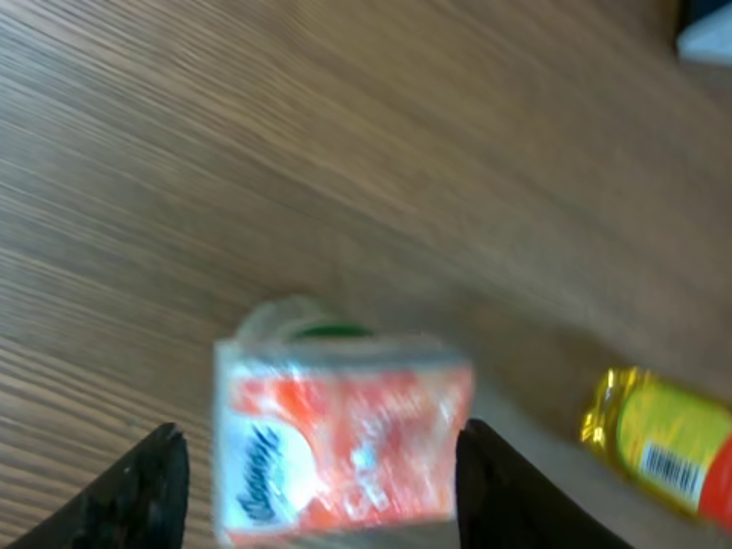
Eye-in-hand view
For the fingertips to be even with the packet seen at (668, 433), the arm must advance 11.9cm.
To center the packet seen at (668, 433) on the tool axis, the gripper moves 17.6cm to the right and 11.1cm down.
